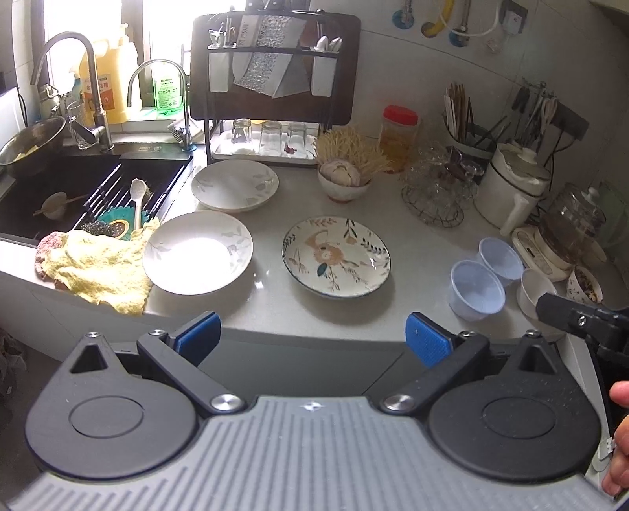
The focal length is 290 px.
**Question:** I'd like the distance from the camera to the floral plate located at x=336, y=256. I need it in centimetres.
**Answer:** Depth: 48.3 centimetres.

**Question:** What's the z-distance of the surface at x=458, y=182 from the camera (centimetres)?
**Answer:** The surface at x=458, y=182 sits about 52.2 centimetres away.

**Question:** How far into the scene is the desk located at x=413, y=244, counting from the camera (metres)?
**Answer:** Close to 0.542 metres.

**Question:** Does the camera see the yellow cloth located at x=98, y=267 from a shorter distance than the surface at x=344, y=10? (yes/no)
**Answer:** yes

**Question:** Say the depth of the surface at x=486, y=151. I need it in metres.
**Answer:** It's roughly 0.644 metres from the lens.

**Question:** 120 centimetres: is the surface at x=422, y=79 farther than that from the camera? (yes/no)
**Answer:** no

